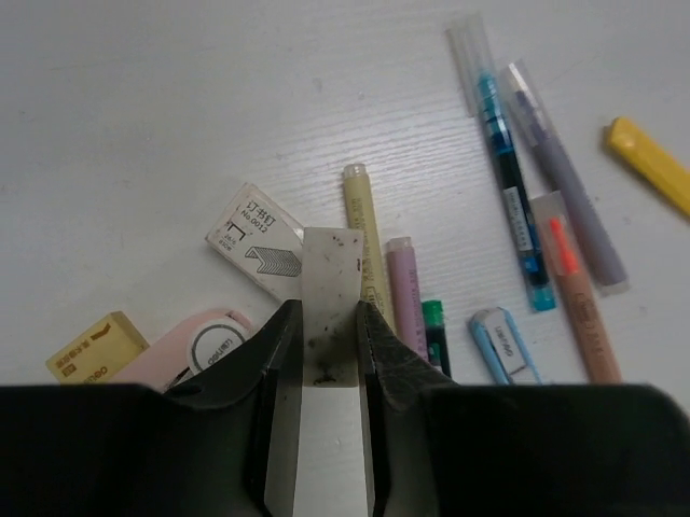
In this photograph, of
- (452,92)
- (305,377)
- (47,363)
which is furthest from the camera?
(452,92)

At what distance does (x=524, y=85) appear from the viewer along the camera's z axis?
0.644 feet

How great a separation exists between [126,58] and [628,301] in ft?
0.848

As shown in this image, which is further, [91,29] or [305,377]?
[91,29]

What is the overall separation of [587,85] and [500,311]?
0.389 feet

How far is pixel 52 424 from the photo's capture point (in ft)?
0.105

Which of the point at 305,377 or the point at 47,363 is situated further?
the point at 47,363

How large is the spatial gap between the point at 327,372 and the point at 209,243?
73 millimetres

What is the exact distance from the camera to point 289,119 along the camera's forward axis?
19.0 cm

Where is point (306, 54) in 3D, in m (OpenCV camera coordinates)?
(-0.019, -0.096, 0.191)

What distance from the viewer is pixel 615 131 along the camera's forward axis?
196 millimetres

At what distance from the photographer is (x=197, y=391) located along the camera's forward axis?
0.072 m

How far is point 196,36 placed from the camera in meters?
0.187

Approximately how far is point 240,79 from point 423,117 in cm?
8.5

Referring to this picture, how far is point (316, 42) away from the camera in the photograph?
0.191 metres

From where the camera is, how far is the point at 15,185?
0.589ft

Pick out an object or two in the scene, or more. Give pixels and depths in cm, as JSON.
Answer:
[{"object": "smudged white eraser block", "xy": [330, 264], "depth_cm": 14.4}, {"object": "small yellow box", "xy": [95, 345], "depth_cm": 17.1}, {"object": "pink pen", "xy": [404, 291], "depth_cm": 18.5}, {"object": "staple box", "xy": [256, 239], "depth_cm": 17.3}, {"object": "blue pen", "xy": [505, 183], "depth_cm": 19.4}, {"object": "orange pen", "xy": [577, 307], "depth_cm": 19.4}]

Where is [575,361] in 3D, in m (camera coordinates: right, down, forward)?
(0.109, 0.046, 0.201)
